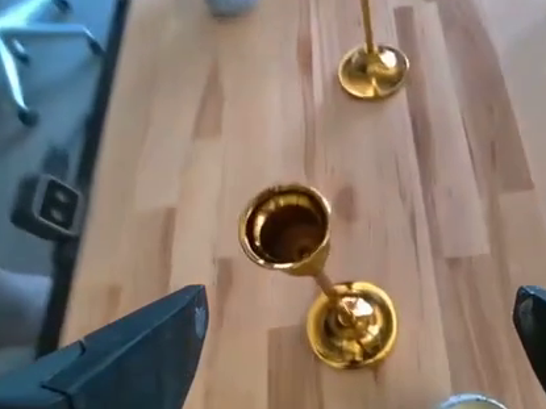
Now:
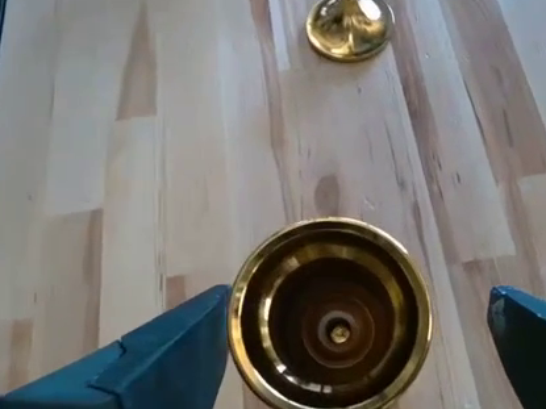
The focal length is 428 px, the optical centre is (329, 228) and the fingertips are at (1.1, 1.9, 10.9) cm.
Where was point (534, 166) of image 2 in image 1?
[513, 185]
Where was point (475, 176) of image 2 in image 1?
[463, 192]
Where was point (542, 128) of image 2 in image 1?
[523, 155]
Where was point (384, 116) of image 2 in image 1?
[394, 142]
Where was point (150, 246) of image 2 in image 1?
[208, 236]
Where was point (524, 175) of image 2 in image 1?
[503, 192]
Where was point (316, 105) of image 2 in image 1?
[341, 134]
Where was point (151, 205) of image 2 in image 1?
[211, 206]
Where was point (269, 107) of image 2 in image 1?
[305, 134]
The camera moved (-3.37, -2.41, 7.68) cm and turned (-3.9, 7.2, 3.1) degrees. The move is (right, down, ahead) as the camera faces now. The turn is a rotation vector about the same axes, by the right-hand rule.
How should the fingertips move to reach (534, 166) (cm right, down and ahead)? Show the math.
In image 1: (513, 185)
Lens distortion: small
With the camera's turn undone = (513, 185) rotated by (3.9, -7.2, -3.1) degrees = (450, 150)
Parallax in x = 450 − 534 = -84 px
Pixels from centre = 450 − 329 = 121 px
Depth = (focal length × move right − pixels from centre × move ahead) / parallax = (428 × (-3.37) − 121 × 7.68) / (-84) = (-1442.36 − 929.28) / (-84) = -2371.64 / (-84) = 28.2 cm
Right of the camera = (x − centre x) × depth / focal length = (534 − 329) × 28.2 / 428 = 13.5 cm
Down from the camera = (y − centre y) × depth / focal length = (166 − 228) × 28.2 / 428 = -4.1 cm
From the fingertips = (right, down, depth) − fingertips = (13.5, -4.1, 28.2) − (1.1, 1.9, 10.9) = (12.4, -6.0, 17.3) cm
If I closed now, would that point be between the fingertips? no
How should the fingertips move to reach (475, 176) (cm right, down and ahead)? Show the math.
In image 1: (463, 192)
Lens distortion: small
With the camera's turn undone = (463, 192) rotated by (3.9, -7.2, -3.1) degrees = (404, 158)
Parallax in x = 404 − 475 = -71 px
Pixels from centre = 404 − 329 = 75 px
Depth = (focal length × move right − pixels from centre × move ahead) / parallax = (428 × (-3.37) − 75 × 7.68) / (-71) = (-1442.36 − 576) / (-71) = -2018.36 / (-71) = 28.4 cm
Right of the camera = (x − centre x) × depth / focal length = (475 − 329) × 28.4 / 428 = 9.7 cm
Down from the camera = (y − centre y) × depth / focal length = (176 − 228) × 28.4 / 428 = -3.5 cm
From the fingertips = (right, down, depth) − fingertips = (9.7, -3.5, 28.4) − (1.1, 1.9, 10.9) = (8.6, -5.4, 17.5) cm
If I closed now, would that point be between the fingertips? no
